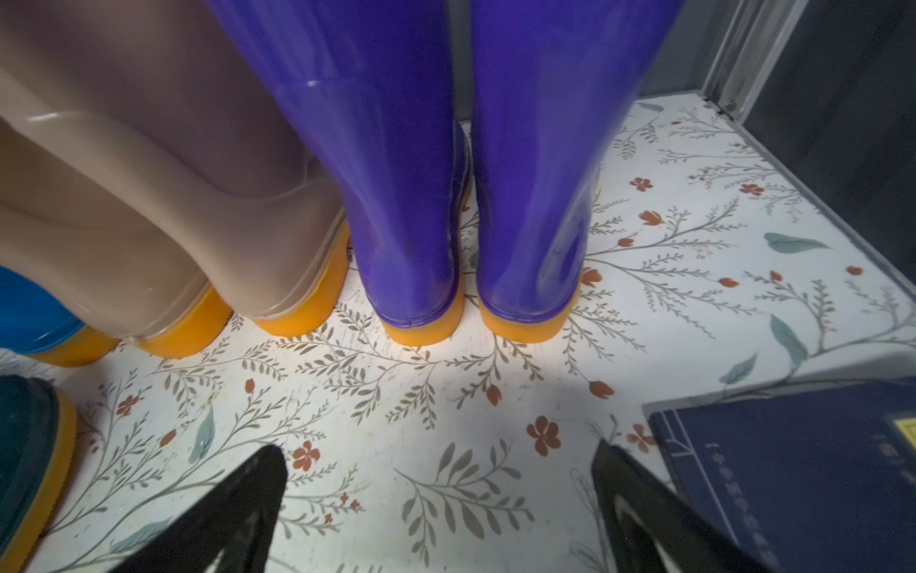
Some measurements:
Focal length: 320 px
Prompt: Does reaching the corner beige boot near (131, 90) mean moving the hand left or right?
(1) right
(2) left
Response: (2) left

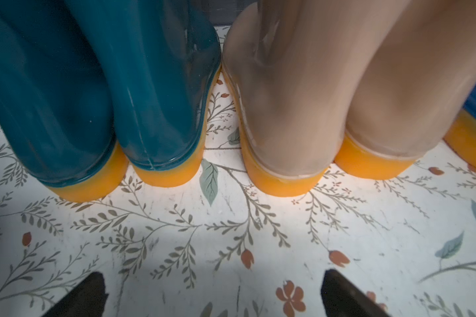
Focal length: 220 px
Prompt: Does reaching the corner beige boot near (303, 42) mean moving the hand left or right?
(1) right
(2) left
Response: (1) right

